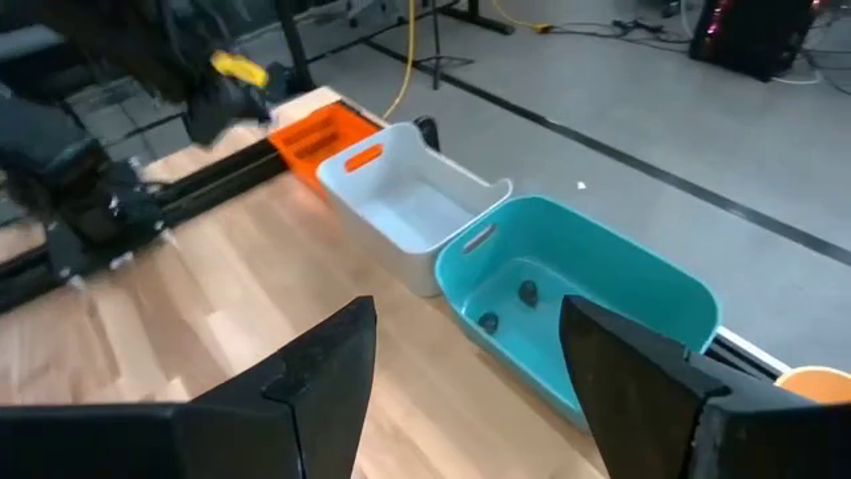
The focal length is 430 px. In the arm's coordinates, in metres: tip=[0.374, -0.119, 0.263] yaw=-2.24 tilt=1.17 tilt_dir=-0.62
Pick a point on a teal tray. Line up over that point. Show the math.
Teal tray: at (665, 300)
Spot straight below the gripper: below the image
Offset right in the image ≈ 0.163 m
Offset up in the image ≈ 0.163 m
Image right, in the arm's axes = (cos(yaw), sin(yaw)) = (cos(-2.24), sin(-2.24)) = (-0.620, -0.784)
Image up, in the arm's axes = (-sin(yaw), cos(yaw)) = (0.784, -0.620)
Move = offset right × image right + offset up × image up = 0.163 × (-0.620, -0.784) + 0.163 × (0.784, -0.620) = (0.027, -0.229) m
New position = tip + move = (0.374, -0.119) + (0.027, -0.229) = (0.401, -0.348) m
Length of the move = √(0.027² + (-0.229)²) = 0.231 m
Already lined up (within 0.02 m)? 0.231 ≥ 0.02, so no
